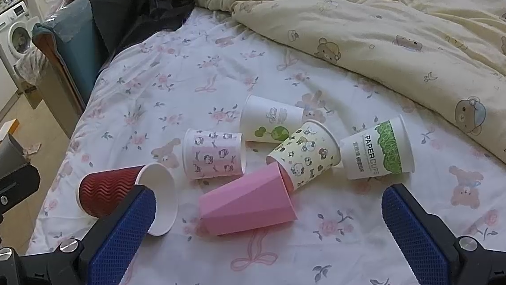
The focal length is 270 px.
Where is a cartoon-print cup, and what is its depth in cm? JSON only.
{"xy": [266, 120], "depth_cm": 36.8}
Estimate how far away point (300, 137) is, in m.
0.319
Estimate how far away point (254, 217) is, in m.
0.268
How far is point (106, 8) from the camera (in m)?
0.635
